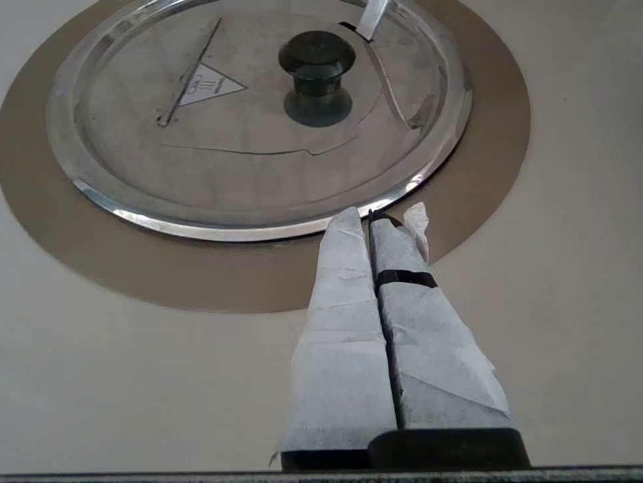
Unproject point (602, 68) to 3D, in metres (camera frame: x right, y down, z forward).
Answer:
(0.178, -0.109, 0.266)

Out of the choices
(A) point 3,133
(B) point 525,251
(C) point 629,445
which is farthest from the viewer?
(A) point 3,133

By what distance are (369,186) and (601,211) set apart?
11.3 cm

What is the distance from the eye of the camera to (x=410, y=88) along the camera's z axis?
0.844 feet

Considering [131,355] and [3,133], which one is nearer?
[131,355]

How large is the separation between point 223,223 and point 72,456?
10.7 cm

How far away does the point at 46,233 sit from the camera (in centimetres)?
20.8

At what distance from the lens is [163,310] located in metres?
0.185

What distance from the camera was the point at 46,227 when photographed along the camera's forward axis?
8.28 inches

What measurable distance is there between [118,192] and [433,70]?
193mm

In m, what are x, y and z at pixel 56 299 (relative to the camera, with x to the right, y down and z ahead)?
(-0.115, 0.025, 0.189)

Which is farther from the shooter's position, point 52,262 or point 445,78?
point 445,78

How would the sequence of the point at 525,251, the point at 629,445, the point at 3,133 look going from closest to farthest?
the point at 629,445
the point at 525,251
the point at 3,133

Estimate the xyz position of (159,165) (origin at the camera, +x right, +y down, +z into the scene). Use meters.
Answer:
(-0.085, -0.040, 0.229)

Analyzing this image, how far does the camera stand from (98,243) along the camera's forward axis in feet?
0.671

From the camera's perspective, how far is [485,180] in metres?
0.218

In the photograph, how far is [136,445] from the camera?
155 millimetres

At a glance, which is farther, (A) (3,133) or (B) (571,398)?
(A) (3,133)

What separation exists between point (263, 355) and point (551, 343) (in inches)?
4.53

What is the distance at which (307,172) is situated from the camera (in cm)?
22.4

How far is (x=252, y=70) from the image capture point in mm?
270

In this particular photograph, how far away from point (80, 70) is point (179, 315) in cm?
18.2

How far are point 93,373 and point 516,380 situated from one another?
164 mm
